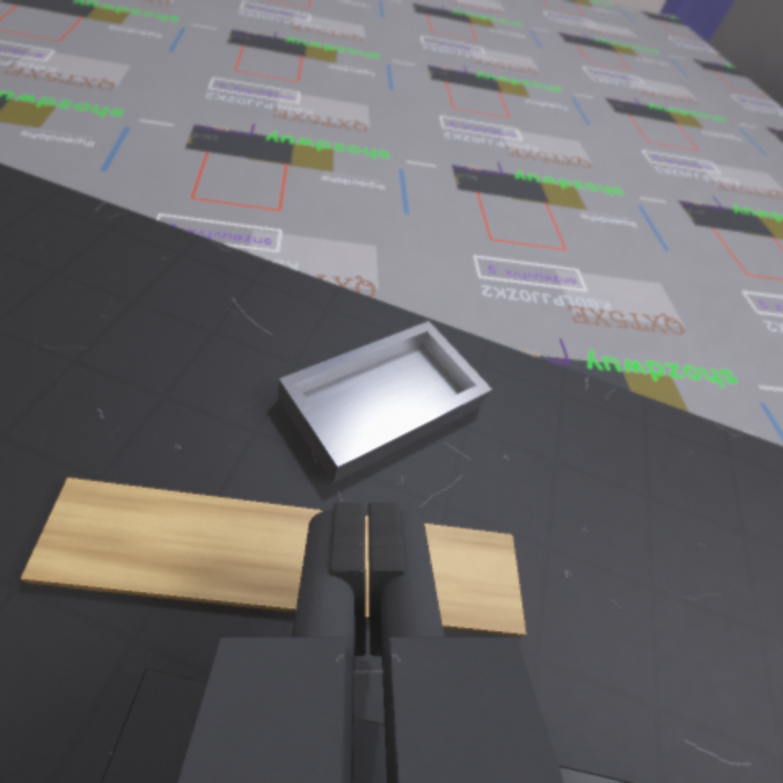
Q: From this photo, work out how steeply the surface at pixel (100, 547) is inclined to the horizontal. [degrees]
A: approx. 0°
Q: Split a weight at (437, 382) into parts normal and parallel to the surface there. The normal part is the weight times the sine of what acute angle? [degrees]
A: approx. 90°
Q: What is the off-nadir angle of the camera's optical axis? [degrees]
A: approx. 40°
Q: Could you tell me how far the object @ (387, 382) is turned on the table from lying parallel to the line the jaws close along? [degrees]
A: approx. 33°
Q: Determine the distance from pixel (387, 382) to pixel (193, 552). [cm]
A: approx. 9.4 cm
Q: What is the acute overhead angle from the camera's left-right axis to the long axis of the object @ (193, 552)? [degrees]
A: approx. 1°
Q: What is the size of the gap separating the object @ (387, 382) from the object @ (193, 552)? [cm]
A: approx. 1.2 cm
